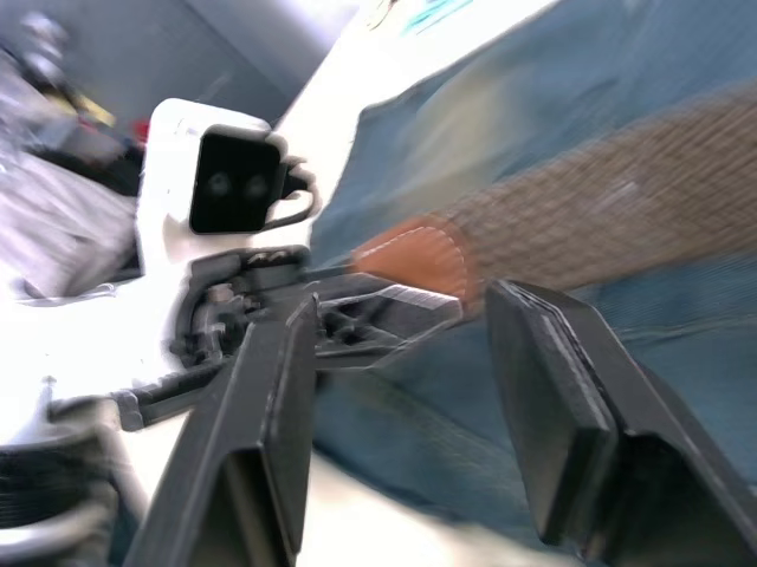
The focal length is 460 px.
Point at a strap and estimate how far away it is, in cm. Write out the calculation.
Position in the image: (655, 194)
Edge pixels: (551, 160), (590, 282)
Apparent size = √((590 − 551)² + (282 − 160)²) = 128 px
Actual size ≈ 3.7 cm
Depth = focal length × actual size / apparent size = 460 × 3.7 / 128 = 13.3 cm
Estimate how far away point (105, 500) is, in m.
0.265
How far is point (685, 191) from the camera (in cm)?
12.4
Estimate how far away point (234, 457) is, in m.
0.057
